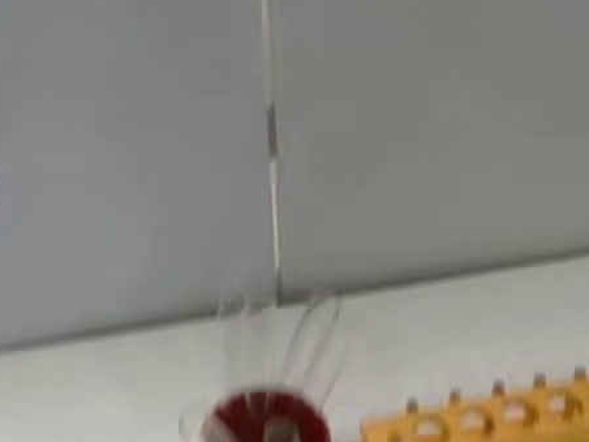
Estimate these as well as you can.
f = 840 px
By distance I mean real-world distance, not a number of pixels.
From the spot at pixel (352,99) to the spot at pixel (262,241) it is fifteen centimetres.
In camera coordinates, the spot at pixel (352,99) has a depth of sixty-one centimetres.
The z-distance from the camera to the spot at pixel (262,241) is sixty-eight centimetres.
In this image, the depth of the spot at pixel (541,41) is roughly sixty centimetres.
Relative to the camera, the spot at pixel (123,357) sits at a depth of seventy centimetres.
